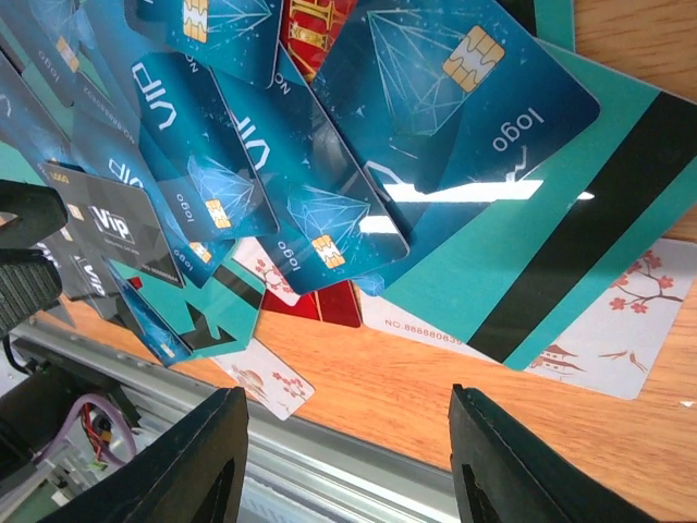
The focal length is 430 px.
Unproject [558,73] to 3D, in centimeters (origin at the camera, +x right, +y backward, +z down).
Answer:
(4.2, -8.3, -3.6)

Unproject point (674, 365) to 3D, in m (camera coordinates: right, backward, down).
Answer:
(0.084, -0.108, 0.027)

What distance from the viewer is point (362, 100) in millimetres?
105

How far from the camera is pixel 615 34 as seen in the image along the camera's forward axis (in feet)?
0.256

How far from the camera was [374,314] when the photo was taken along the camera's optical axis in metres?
0.150

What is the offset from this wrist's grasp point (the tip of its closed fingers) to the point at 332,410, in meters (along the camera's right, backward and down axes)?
(-0.007, -0.115, 0.041)

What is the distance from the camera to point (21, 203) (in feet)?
0.533

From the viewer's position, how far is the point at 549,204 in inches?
3.90

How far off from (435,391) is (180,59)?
0.142 metres

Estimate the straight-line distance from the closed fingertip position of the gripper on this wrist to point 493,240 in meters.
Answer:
0.056

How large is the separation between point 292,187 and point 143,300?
16.4 centimetres

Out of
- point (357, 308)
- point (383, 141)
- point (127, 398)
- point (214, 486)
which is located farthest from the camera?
point (127, 398)

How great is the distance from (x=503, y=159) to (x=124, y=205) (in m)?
0.166

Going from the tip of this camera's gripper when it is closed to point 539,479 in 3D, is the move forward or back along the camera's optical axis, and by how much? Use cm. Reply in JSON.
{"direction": "back", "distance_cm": 3.8}

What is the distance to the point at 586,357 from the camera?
0.119 meters

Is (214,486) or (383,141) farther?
(383,141)

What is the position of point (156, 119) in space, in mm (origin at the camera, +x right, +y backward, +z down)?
(-65, -145, -48)

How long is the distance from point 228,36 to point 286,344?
13.2 cm

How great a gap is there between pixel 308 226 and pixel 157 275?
11.8 centimetres

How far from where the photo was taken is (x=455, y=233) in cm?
11.4

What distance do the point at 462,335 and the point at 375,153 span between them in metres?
0.064

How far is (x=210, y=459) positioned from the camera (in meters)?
0.075

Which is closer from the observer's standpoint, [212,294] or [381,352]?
[381,352]

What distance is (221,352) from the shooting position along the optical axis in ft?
0.774

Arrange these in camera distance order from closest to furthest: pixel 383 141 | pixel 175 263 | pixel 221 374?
1. pixel 383 141
2. pixel 175 263
3. pixel 221 374

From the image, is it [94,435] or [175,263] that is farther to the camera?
[94,435]

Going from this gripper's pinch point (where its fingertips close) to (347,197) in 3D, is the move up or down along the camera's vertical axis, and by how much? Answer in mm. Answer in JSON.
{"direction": "up", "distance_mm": 51}
